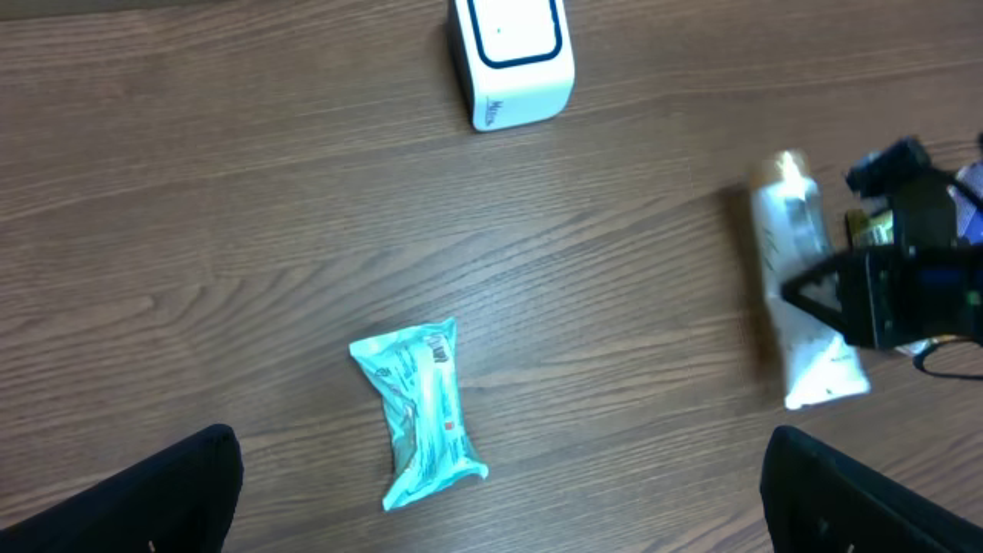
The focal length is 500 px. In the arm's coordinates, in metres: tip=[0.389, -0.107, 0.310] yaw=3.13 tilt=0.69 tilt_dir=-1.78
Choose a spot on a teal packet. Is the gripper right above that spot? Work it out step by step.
Teal packet: pixel (404, 358)
Spot straight below the gripper: (428, 407)
Error right in the image ≈ -0.018 m
Error up in the image ≈ 0.036 m
Image right, in the arm's axes = (cos(yaw), sin(yaw)) = (cos(3.13), sin(3.13)) = (-1.000, 0.012)
Image up, in the arm's axes = (-sin(yaw), cos(yaw)) = (-0.012, -1.000)
Move = error right × image right + error up × image up = -0.018 × (-1.000, 0.012) + 0.036 × (-0.012, -1.000) = (0.018, -0.036) m
Target = tip + move = (0.389, -0.107) + (0.018, -0.036) = (0.407, -0.143) m
Length of the move = √(0.018² + (-0.036)²) = 0.040 m
Lined up (within 0.02 m)? 0.040 ≥ 0.02, so no
